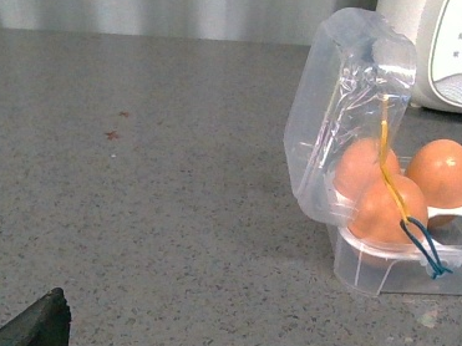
Q1. How far are the fingers' ends from the egg located at (375, 220)?
A1. 7 inches.

